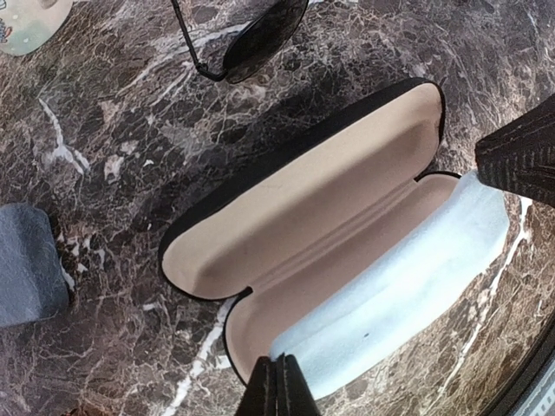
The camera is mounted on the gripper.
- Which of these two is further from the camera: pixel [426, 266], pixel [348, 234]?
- I think pixel [348, 234].
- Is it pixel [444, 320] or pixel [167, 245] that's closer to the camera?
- It's pixel [167, 245].
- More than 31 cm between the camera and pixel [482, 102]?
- No
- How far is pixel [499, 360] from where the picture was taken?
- It's roughly 16.9 cm from the lens.
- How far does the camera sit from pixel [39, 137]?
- Looks like 15.1 cm.
